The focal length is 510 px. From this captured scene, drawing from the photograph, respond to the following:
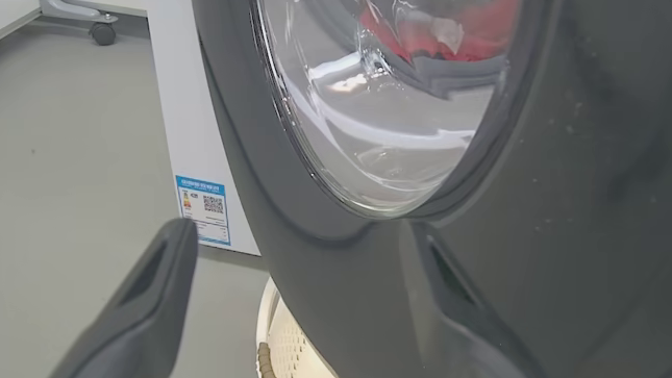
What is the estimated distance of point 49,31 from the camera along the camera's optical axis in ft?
4.221

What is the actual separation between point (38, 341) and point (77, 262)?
128 millimetres

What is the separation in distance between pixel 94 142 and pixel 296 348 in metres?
0.597

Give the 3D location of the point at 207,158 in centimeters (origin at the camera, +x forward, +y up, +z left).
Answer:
(60.3, 3.6, 15.4)

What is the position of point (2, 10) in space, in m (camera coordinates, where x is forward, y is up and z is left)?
(1.093, 0.404, 0.755)

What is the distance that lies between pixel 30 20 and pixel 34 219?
709 mm

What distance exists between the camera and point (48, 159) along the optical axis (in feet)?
2.832

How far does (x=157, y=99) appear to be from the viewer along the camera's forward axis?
1.055 metres

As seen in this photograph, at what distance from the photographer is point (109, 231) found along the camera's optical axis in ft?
2.430

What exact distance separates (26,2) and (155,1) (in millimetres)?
915

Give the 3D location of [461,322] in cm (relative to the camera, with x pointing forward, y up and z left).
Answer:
(7.7, -2.0, -1.9)

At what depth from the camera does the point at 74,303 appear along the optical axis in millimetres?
632

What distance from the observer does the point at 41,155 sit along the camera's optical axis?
87.1 centimetres

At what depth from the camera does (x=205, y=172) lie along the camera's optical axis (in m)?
0.619

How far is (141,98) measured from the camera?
105.5 centimetres

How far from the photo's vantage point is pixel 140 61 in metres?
1.183
